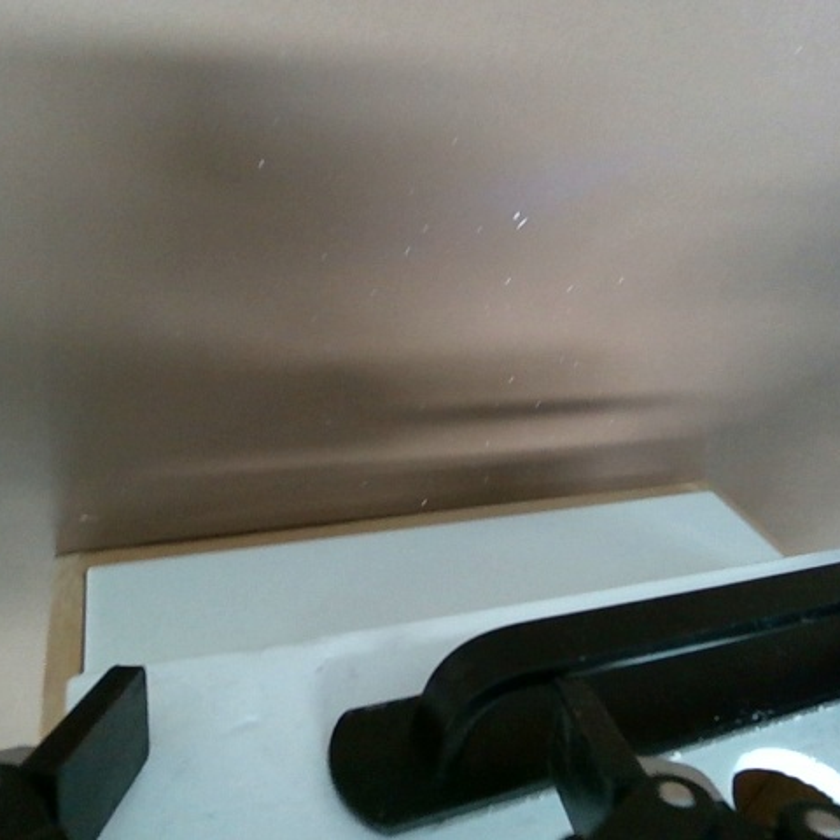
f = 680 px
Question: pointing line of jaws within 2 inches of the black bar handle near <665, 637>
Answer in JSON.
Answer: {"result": false}

